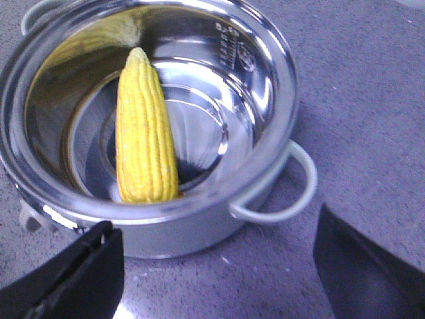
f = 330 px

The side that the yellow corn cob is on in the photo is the left.
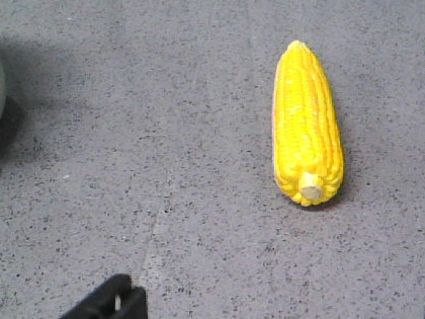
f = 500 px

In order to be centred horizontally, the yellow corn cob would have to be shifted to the left.
